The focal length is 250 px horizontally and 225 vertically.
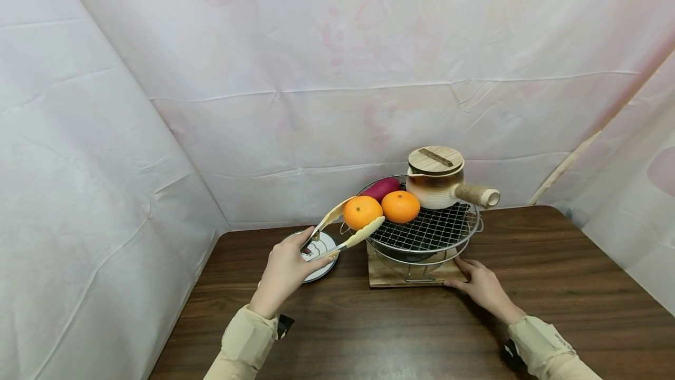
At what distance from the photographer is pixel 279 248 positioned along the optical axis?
390 millimetres

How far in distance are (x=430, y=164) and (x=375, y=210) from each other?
0.14m

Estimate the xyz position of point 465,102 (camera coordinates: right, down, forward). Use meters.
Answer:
(0.246, -0.188, 0.480)

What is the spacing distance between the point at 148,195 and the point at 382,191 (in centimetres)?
47.8

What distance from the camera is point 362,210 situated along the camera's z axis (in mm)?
445

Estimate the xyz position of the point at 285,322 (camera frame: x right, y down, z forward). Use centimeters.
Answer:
(-8.5, 23.4, 38.9)

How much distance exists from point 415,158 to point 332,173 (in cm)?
20.9

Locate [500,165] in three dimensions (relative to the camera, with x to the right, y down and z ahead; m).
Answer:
(0.384, -0.063, 0.586)

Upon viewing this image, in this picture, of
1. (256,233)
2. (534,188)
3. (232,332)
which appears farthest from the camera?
(256,233)

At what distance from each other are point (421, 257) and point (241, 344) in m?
0.39

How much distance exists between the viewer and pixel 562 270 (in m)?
0.54

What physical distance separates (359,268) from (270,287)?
31.3 centimetres

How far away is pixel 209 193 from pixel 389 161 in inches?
18.63

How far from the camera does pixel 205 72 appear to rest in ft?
1.43

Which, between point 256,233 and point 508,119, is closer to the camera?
point 508,119

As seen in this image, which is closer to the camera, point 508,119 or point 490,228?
point 508,119

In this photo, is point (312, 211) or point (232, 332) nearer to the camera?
point (232, 332)

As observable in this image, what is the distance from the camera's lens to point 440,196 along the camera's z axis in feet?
1.58

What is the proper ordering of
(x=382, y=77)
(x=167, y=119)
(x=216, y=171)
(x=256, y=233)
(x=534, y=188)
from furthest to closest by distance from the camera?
(x=256, y=233), (x=534, y=188), (x=216, y=171), (x=167, y=119), (x=382, y=77)

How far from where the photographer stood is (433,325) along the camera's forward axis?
48.8cm

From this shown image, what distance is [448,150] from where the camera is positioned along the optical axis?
48.4 centimetres

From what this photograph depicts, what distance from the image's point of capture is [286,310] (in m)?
0.55

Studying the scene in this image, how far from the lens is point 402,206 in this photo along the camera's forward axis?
46.8 cm
